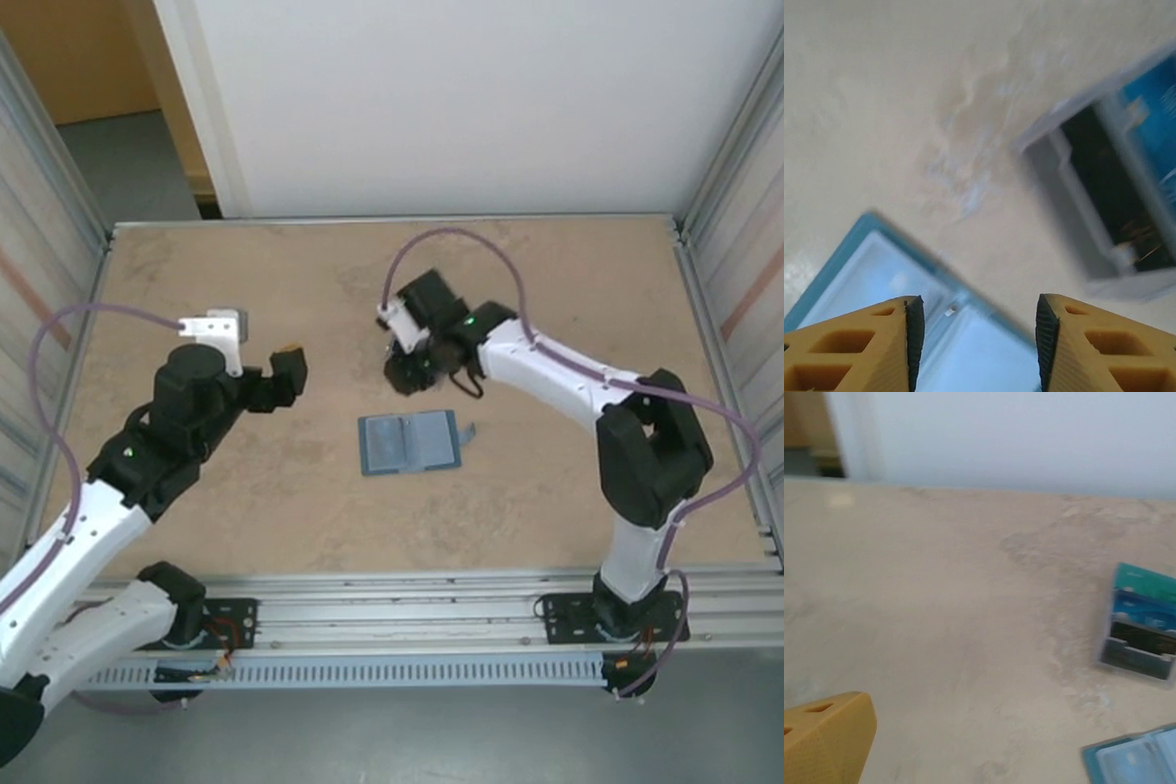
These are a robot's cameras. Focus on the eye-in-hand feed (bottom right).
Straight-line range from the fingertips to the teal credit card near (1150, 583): 35.9 cm.
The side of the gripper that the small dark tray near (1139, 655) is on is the right.
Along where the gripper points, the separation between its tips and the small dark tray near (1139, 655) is 23.7 cm.
